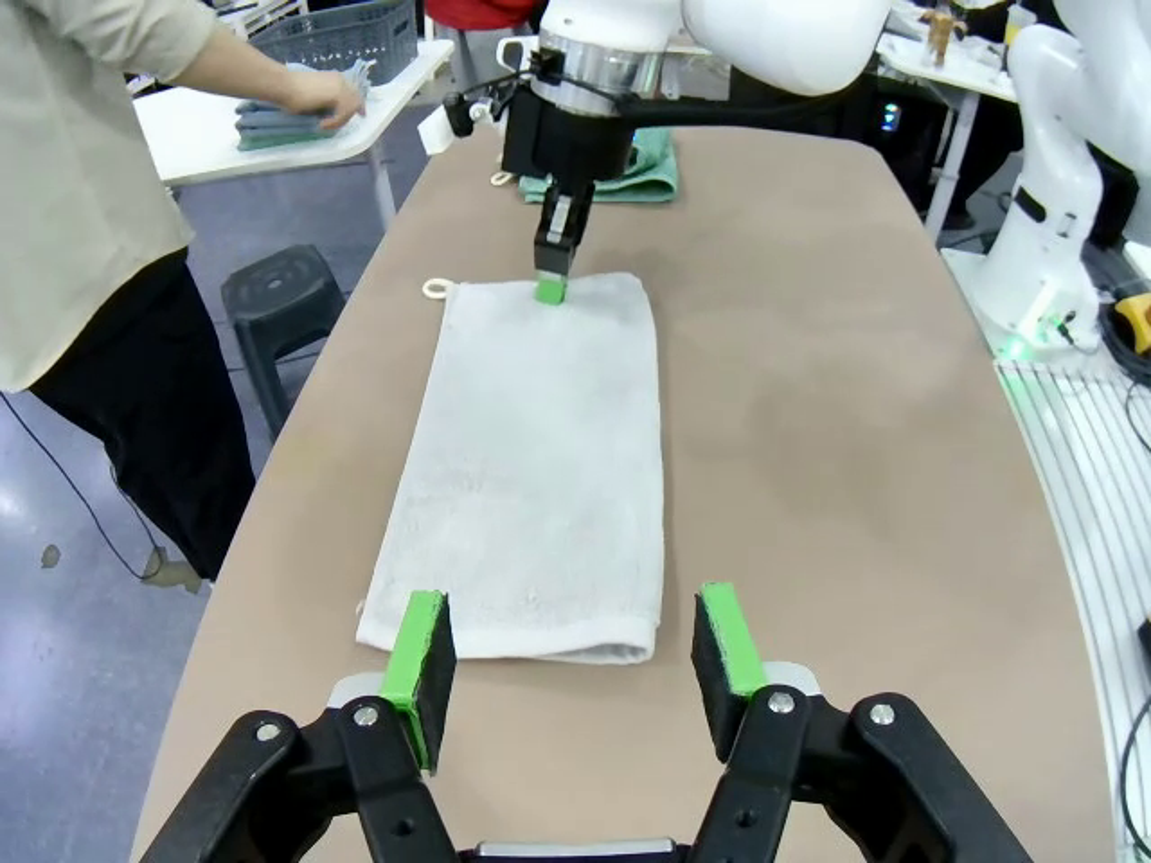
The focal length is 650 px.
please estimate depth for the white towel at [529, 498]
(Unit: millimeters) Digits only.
431
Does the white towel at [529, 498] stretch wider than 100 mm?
yes
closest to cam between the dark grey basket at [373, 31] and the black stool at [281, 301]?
dark grey basket
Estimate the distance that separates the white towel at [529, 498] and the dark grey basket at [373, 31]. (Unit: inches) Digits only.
39
